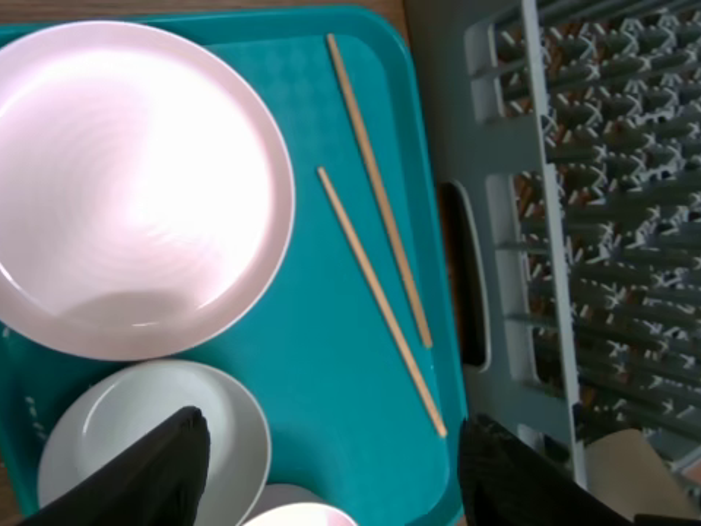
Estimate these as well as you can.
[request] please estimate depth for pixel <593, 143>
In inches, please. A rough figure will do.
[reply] 17 in.
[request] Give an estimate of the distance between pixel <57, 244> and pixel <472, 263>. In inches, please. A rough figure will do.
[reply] 11 in.
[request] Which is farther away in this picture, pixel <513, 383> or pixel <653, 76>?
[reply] Pixel <653, 76>.
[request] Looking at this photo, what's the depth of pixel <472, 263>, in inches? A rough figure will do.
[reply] 14 in.
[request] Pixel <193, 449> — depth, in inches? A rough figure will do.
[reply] 3 in.
